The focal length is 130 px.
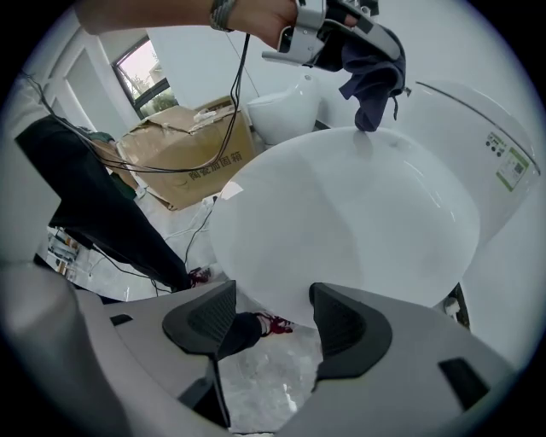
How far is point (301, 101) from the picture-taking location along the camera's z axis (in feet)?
2.561

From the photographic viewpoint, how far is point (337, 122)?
3.003ft

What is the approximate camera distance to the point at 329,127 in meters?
1.052

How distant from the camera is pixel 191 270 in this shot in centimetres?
45.9

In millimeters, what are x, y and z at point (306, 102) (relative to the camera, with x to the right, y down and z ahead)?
(243, -911, 784)

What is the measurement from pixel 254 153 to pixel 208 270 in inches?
26.22

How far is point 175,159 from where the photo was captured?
55.4 centimetres

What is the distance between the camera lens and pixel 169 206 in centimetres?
76.2

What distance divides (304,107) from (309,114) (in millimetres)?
83

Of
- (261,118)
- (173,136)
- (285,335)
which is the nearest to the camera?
(285,335)

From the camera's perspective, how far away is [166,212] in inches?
31.95

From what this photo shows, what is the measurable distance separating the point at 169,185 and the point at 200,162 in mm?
255

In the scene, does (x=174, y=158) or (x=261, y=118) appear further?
(x=261, y=118)

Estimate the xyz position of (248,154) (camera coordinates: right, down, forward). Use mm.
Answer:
(-154, -381, 688)

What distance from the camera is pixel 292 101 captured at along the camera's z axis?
2.552 ft

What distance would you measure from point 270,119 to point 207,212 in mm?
880

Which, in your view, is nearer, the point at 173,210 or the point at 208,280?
the point at 208,280

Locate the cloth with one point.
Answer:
[374, 73]
